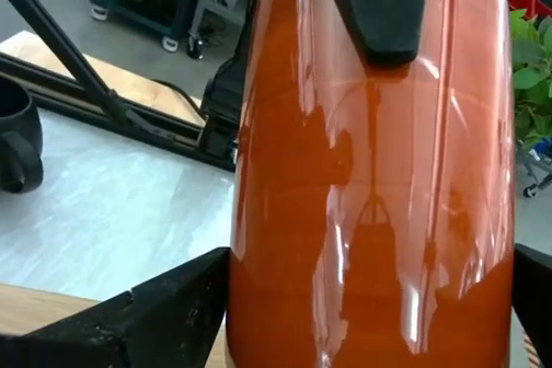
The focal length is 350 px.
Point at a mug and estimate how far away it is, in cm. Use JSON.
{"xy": [10, 130], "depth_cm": 34.0}
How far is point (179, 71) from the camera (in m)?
2.244
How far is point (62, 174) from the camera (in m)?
0.441
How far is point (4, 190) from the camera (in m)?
0.370
